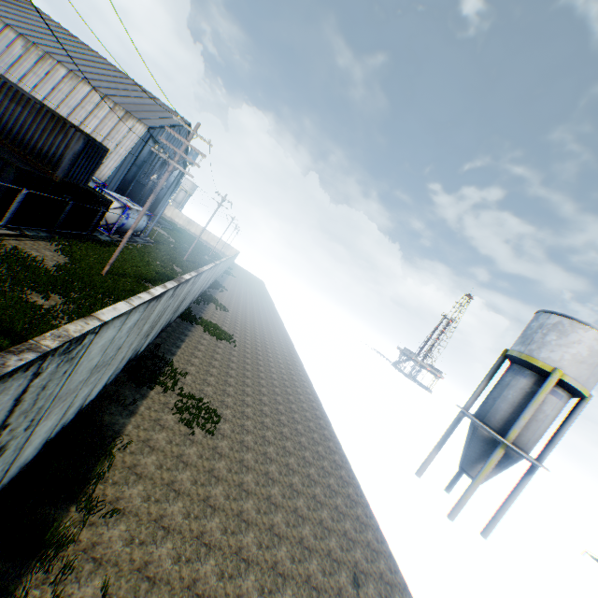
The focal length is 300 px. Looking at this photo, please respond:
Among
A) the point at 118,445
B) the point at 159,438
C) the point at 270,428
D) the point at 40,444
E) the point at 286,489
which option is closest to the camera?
the point at 40,444

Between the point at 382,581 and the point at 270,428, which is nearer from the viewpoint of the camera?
the point at 382,581

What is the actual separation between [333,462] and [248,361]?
26.2 feet

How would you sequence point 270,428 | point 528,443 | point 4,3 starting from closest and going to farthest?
point 270,428, point 528,443, point 4,3

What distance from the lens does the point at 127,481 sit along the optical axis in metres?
6.78

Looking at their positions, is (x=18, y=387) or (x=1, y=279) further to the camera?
(x=1, y=279)

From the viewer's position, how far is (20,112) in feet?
49.6

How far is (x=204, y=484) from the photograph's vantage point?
8031 millimetres

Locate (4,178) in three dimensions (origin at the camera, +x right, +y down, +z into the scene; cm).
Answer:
(-1314, -535, 1333)

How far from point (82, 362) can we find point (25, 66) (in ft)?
163

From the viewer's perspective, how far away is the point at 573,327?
1600cm

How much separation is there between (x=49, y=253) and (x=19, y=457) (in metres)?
14.4

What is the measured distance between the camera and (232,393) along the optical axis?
1367cm

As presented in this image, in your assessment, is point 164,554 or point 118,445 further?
point 118,445

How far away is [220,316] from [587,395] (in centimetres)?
2390

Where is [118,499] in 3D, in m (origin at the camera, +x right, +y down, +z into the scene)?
(-3.81, 4.22, 6.29)

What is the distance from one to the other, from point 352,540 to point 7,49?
55.8 m

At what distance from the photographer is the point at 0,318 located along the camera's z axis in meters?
8.92

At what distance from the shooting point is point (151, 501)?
264 inches

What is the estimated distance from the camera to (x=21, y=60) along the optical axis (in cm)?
3441

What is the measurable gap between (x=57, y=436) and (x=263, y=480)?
5.97 m

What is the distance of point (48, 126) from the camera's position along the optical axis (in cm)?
1544

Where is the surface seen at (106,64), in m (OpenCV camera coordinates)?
(-28.62, -35.02, 44.56)
